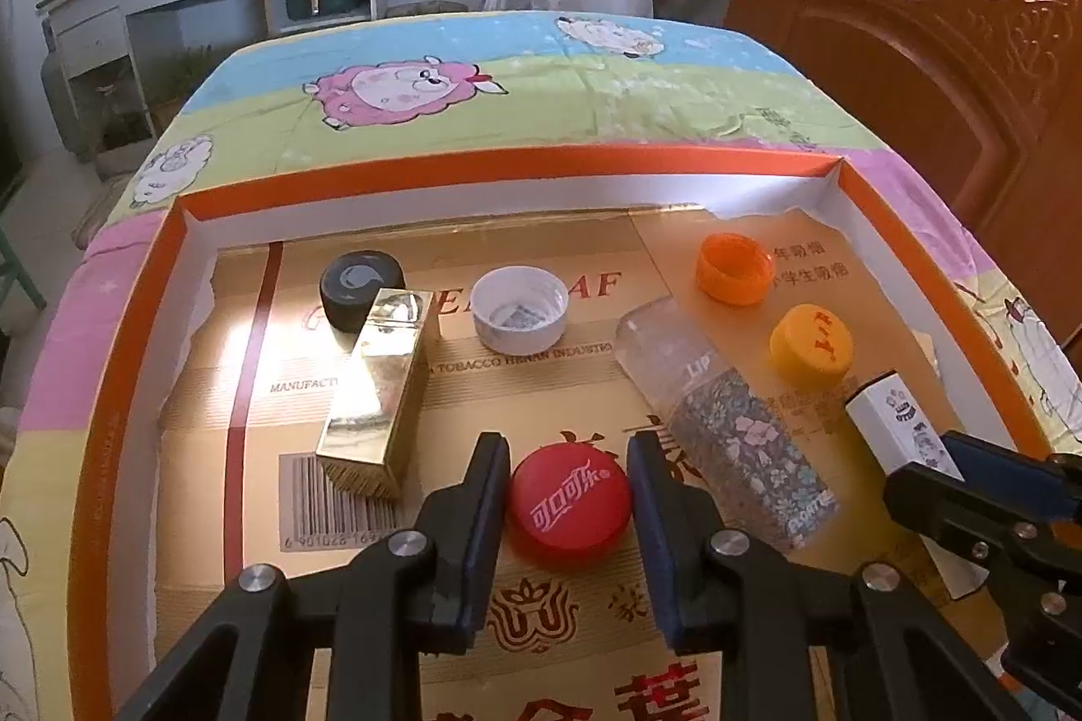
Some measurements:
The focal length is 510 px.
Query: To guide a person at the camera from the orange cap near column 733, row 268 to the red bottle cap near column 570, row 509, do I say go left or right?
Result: left
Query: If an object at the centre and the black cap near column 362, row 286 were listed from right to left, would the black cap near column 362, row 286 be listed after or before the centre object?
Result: after
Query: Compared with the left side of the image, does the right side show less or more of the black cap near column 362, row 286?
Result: less
